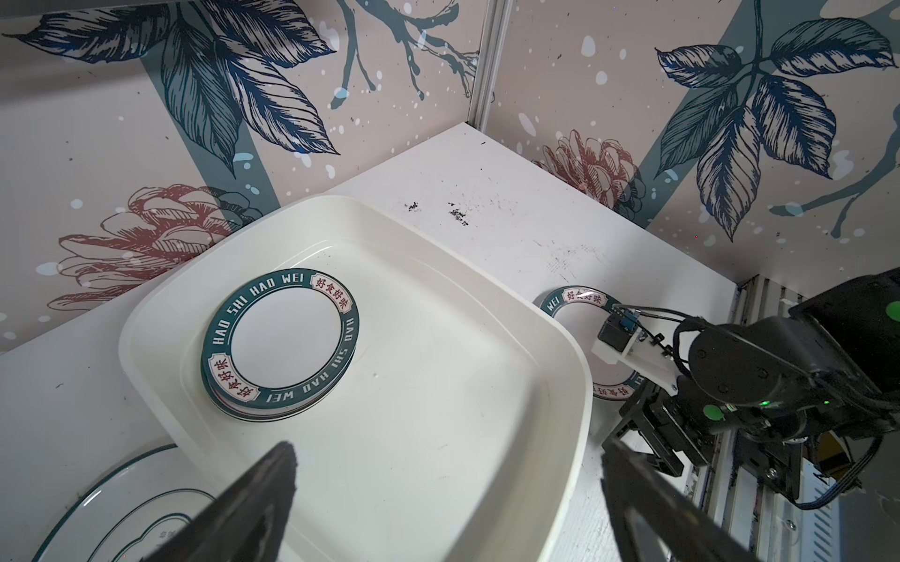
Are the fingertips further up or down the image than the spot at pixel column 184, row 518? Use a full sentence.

The fingertips are further up in the image.

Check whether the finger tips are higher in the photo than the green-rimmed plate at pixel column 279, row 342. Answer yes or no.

No.

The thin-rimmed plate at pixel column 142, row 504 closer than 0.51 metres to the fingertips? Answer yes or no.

Yes

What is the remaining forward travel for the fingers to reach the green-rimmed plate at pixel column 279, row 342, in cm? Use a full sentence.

For the fingertips to be even with the green-rimmed plate at pixel column 279, row 342, the arm must advance 27.3 centimetres.

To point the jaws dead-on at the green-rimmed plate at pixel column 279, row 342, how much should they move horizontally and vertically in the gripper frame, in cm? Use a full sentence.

In the end effector's frame, pointing the fingers straight at the green-rimmed plate at pixel column 279, row 342 calls for a shift of 21.5 centimetres left and 17.2 centimetres down.

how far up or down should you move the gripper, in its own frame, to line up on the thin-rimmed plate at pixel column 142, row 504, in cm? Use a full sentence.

In the end effector's frame, the vertical correction needed to align with the thin-rimmed plate at pixel column 142, row 504 is 24.0 centimetres down.

